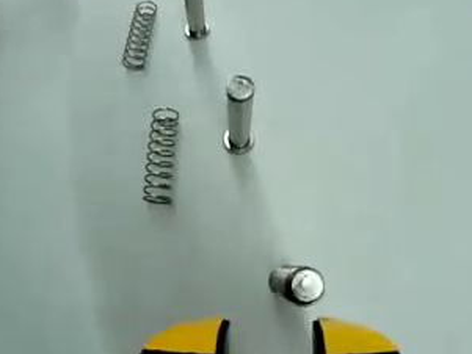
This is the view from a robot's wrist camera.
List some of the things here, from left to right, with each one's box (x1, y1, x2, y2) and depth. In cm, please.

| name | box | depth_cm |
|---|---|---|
| metal spring | [122, 0, 158, 70] | 20.0 |
| metal spring | [143, 107, 180, 205] | 18.0 |
| metal pin | [224, 75, 256, 155] | 16.9 |
| metal pin | [270, 265, 325, 305] | 11.1 |

